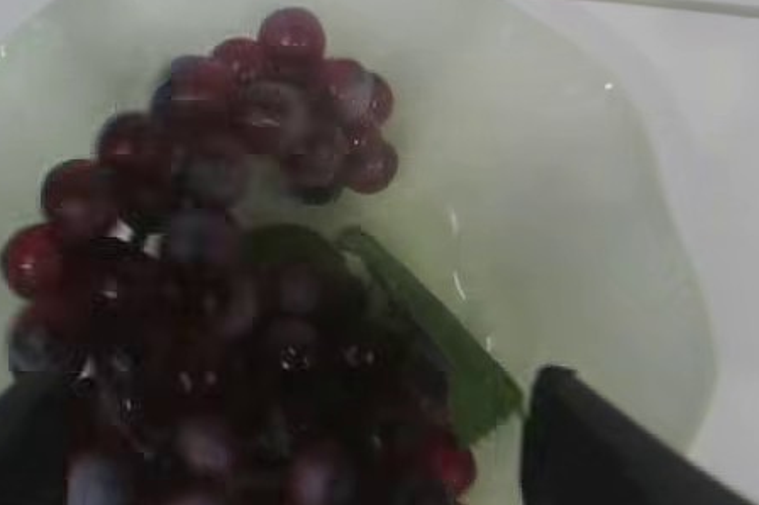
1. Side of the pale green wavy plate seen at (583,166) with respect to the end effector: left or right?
Right.
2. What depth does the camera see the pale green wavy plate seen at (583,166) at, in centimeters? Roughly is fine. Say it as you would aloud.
Twenty-eight centimetres.
